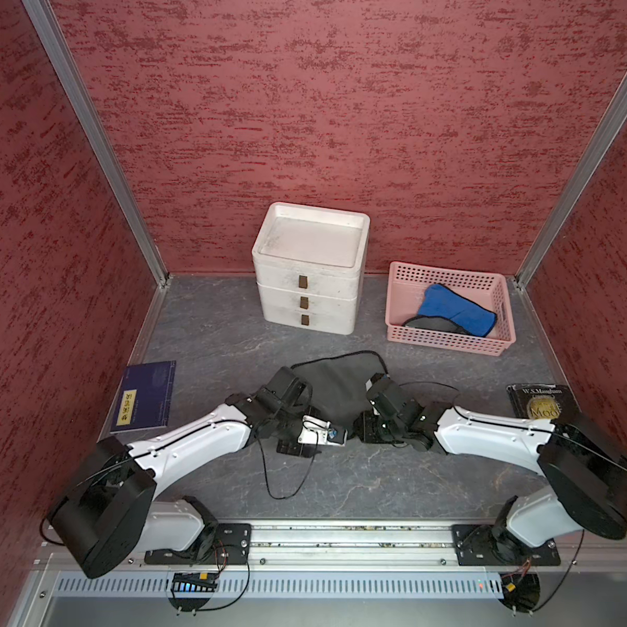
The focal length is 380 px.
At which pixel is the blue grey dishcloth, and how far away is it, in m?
(442, 308), 1.141 m
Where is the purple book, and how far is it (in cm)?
(146, 403), 93.8 cm
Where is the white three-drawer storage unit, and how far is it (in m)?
(310, 260), 0.927 m
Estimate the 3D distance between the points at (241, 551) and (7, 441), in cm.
46.9
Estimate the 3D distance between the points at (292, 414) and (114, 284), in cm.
63.1
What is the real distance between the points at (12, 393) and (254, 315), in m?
0.583
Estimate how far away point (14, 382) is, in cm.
67.9
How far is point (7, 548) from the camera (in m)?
0.671
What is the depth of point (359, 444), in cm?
88.6
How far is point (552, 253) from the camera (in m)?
1.128
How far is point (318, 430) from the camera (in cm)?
71.0
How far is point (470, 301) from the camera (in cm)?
116.9
